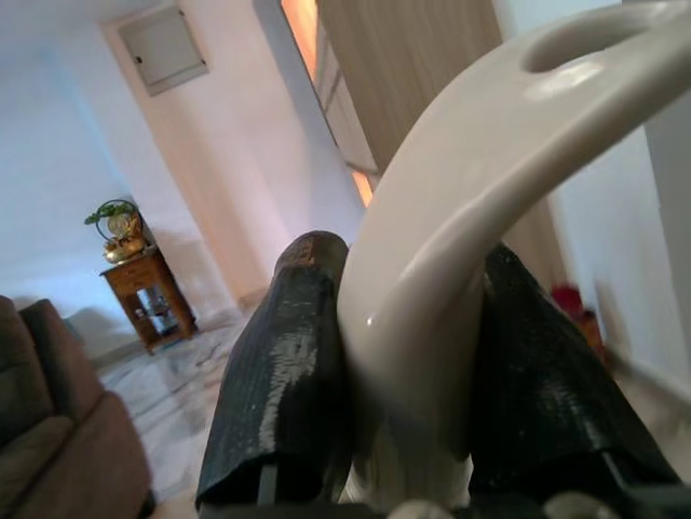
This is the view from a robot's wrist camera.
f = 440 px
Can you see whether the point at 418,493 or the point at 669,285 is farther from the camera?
point at 669,285
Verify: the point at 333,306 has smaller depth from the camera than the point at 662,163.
Yes
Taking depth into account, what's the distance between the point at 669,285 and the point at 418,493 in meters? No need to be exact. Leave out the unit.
1.06
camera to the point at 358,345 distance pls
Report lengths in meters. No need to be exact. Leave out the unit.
0.06
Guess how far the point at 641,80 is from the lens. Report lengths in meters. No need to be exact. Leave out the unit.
0.06
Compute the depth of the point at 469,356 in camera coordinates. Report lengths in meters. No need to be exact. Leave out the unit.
0.06
